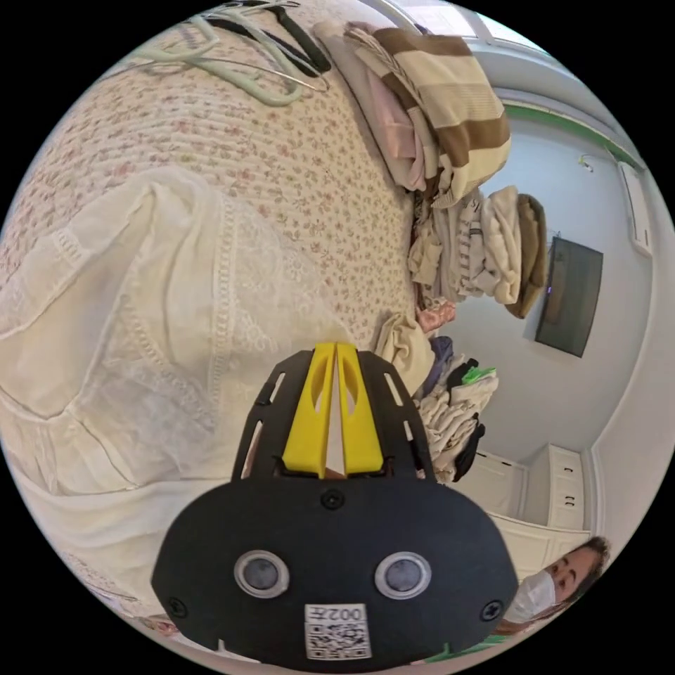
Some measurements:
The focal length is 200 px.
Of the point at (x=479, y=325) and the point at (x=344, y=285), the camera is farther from the point at (x=479, y=325).
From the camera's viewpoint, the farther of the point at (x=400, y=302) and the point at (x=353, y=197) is the point at (x=400, y=302).
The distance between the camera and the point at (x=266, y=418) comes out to 7.3 cm.
